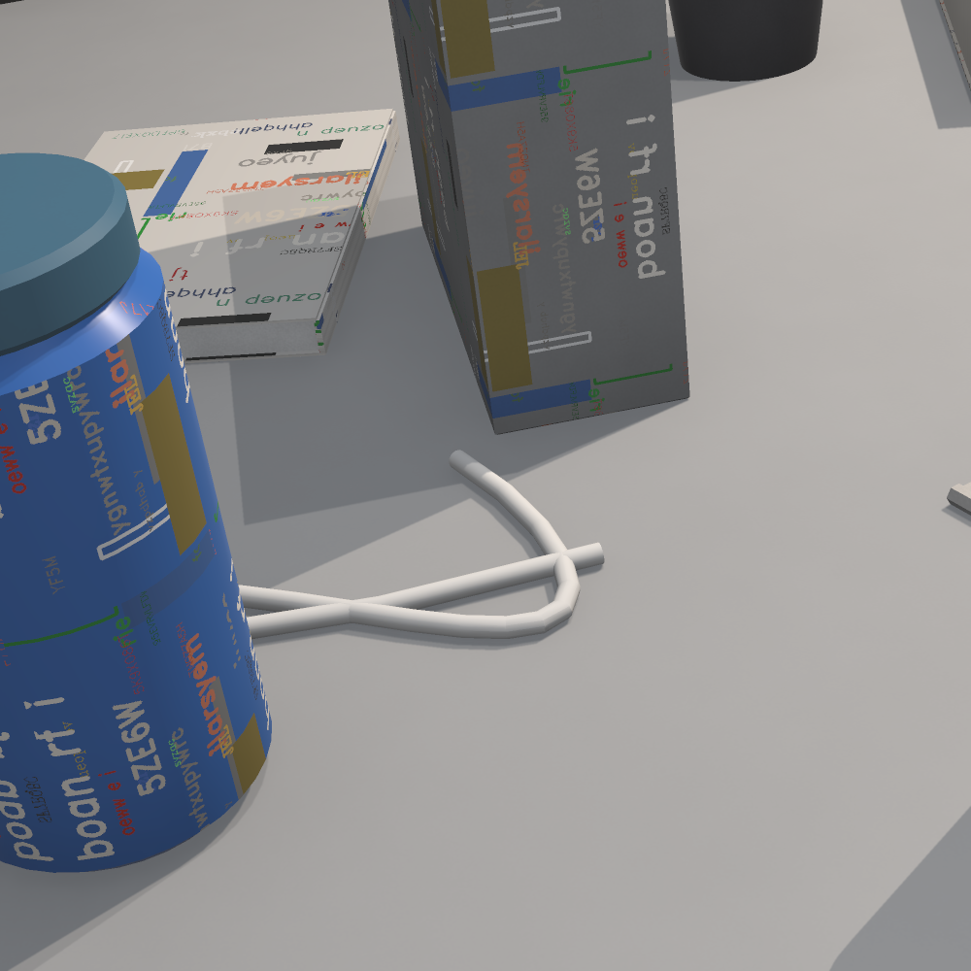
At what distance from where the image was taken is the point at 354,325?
581 mm

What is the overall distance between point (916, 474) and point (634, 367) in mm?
89

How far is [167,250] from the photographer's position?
61.7 centimetres

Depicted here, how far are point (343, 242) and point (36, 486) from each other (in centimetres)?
30.1

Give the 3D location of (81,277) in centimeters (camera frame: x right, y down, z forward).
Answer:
(-7.4, -3.8, 31.2)

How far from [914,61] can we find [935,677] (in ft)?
1.319

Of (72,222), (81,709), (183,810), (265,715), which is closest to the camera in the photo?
(72,222)

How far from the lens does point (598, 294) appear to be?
49.1 cm

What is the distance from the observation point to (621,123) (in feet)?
1.524

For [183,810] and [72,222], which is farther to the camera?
[183,810]

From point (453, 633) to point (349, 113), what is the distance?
1.134ft

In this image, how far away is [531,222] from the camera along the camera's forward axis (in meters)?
0.475

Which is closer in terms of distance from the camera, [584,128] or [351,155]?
[584,128]

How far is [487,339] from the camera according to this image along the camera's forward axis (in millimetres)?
492

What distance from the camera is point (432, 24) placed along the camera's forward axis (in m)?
0.460

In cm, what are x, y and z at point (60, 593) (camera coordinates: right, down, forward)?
(-8.2, 2.1, 33.1)

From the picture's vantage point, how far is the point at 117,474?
1.074 feet

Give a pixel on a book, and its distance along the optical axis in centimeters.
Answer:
[254, 223], 62.8 centimeters
